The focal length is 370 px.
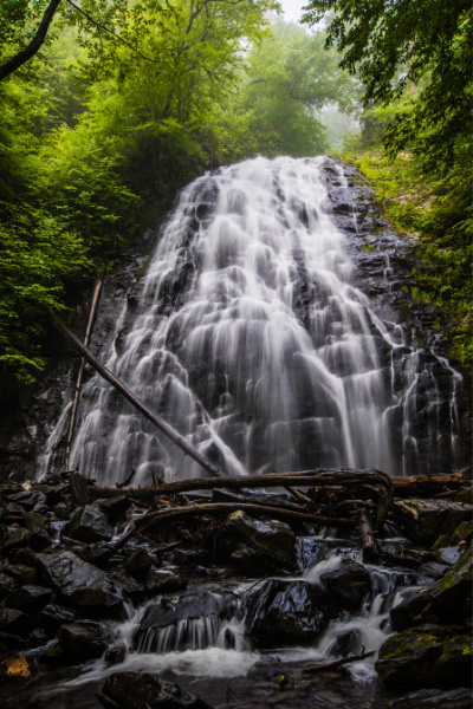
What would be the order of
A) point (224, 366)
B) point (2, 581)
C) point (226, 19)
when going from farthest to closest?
point (226, 19), point (224, 366), point (2, 581)

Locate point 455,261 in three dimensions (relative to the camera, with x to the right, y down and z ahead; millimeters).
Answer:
(5744, -2431, 9656)

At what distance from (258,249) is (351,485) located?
9.81 meters

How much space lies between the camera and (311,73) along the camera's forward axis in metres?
23.4

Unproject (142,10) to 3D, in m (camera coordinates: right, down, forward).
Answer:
(-2.12, -7.76, 8.30)

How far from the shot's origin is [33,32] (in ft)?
22.9

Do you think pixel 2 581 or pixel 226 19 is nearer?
pixel 2 581

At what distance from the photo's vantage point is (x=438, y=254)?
10602mm

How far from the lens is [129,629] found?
11.3 feet

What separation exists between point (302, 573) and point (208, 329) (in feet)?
23.0

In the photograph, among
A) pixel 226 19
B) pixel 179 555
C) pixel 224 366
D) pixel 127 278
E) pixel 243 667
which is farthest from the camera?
pixel 226 19

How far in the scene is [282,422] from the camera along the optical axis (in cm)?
839

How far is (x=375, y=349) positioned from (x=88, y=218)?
10.8 meters

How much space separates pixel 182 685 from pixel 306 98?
28527 mm

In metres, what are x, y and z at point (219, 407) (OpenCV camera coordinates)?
(-0.41, 1.27, 8.89)

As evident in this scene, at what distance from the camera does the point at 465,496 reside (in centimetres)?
494

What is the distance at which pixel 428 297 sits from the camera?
32.4 feet

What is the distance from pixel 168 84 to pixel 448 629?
16.9 m

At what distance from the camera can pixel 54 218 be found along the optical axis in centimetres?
1162

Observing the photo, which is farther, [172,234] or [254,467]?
[172,234]

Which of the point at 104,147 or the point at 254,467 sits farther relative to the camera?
the point at 104,147

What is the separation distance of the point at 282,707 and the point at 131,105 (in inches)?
679

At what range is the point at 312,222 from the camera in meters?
14.0
